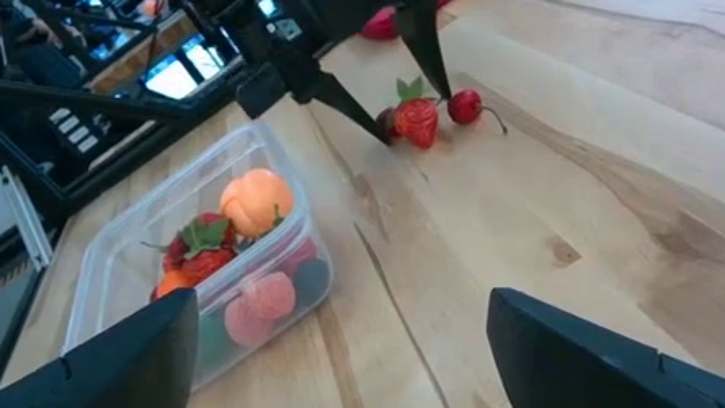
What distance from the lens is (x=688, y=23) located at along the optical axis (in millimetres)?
338

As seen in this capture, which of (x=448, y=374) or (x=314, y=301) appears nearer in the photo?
(x=448, y=374)

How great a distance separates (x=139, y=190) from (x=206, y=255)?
34.2 cm

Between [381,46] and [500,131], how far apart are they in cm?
25.1

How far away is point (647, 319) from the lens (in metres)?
0.22

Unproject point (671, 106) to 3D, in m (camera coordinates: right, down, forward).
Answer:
(0.159, -0.050, 0.294)

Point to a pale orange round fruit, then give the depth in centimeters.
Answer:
[257, 199], 36.5 centimeters

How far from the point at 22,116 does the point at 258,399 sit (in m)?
0.64

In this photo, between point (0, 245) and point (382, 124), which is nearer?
point (382, 124)

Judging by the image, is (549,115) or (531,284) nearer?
(531,284)

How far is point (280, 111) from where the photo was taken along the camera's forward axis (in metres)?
0.57

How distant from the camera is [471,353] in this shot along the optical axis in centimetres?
24.3

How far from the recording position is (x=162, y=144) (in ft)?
2.32

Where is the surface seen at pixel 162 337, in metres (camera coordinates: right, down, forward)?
(-0.031, 0.021, 0.080)

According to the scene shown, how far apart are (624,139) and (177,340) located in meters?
0.27

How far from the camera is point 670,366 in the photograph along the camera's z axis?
0.250ft

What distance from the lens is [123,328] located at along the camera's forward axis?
0.08 meters

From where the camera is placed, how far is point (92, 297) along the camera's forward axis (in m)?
0.35
